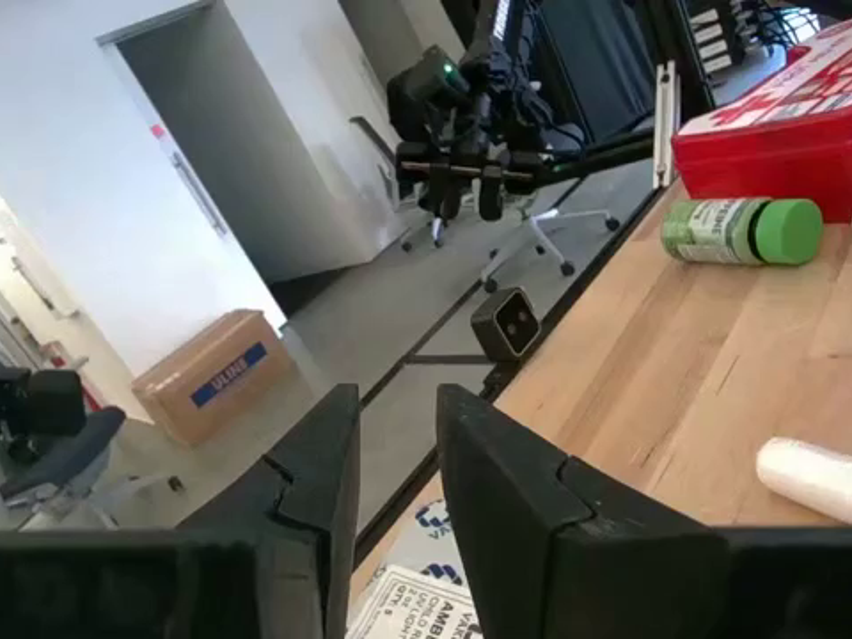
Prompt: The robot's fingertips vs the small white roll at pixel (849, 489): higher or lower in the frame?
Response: The robot's fingertips are higher in the frame.

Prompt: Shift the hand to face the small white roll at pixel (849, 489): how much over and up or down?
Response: It needs 18.6 centimetres to the right and 8.8 centimetres down.

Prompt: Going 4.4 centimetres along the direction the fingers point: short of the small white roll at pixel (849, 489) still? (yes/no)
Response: Yes

